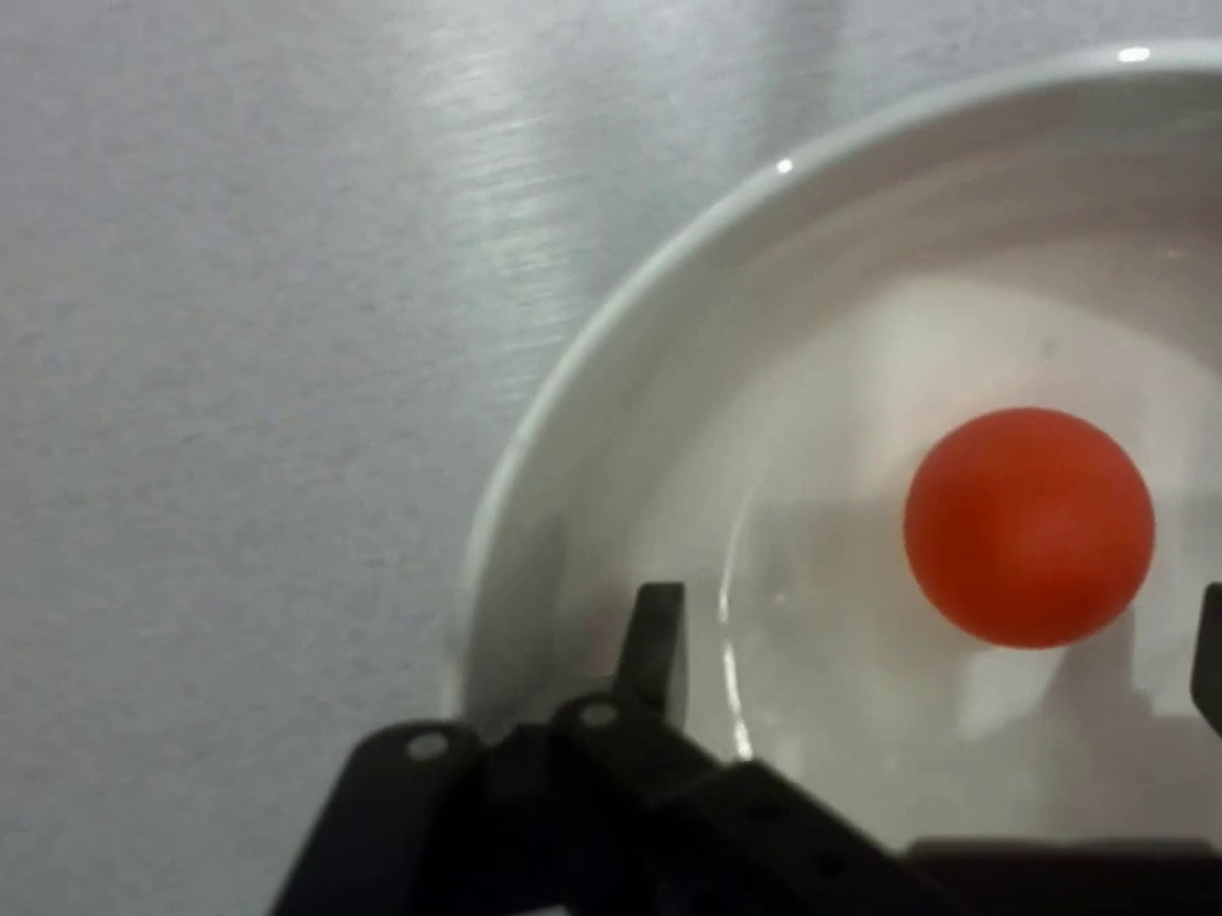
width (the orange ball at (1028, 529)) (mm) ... 41
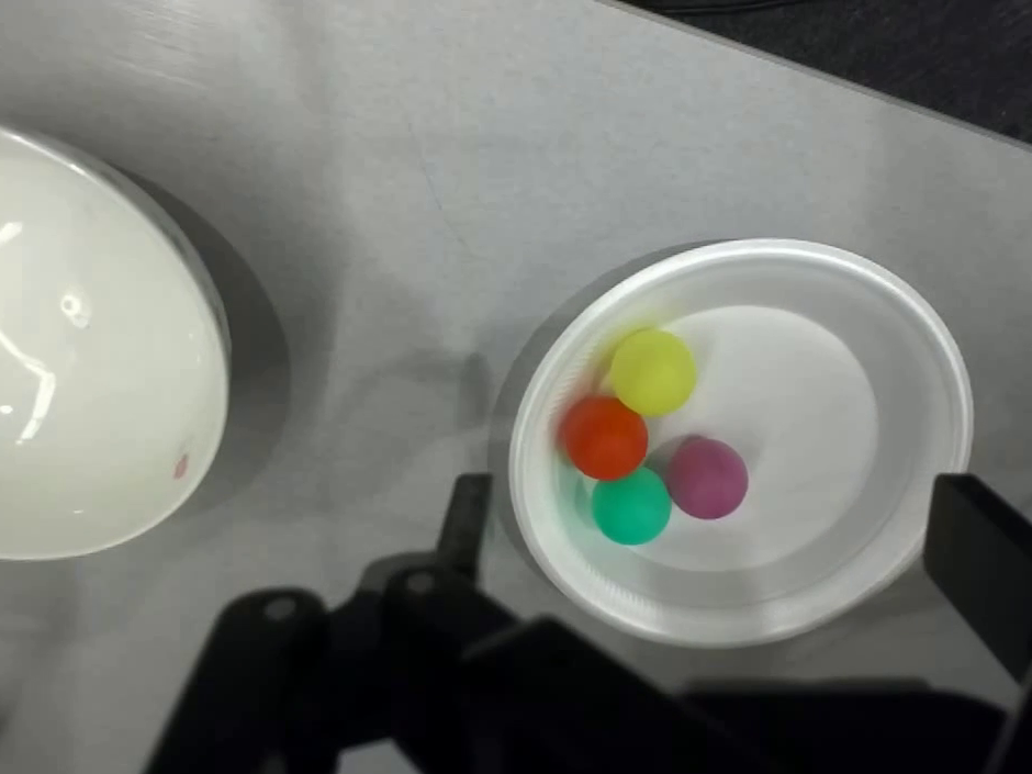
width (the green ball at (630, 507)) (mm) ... 38
